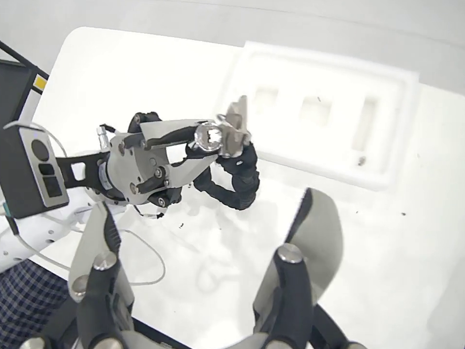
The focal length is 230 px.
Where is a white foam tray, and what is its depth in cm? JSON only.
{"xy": [331, 116], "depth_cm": 39.6}
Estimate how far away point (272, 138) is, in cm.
41.2
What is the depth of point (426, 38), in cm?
93.1
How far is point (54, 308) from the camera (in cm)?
63.0
